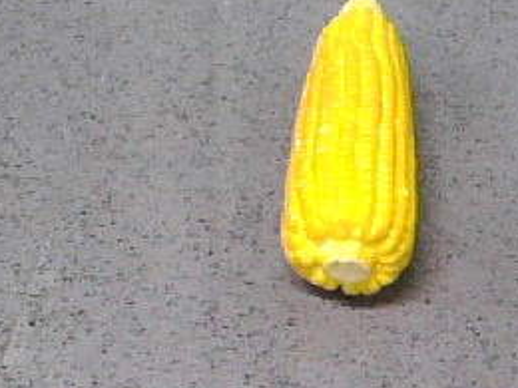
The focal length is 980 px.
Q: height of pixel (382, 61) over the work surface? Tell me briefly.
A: Its height is 4.2 centimeters.
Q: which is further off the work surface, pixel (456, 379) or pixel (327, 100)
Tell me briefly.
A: It's pixel (327, 100).
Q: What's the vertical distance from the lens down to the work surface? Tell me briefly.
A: It's 28.9 centimeters up.
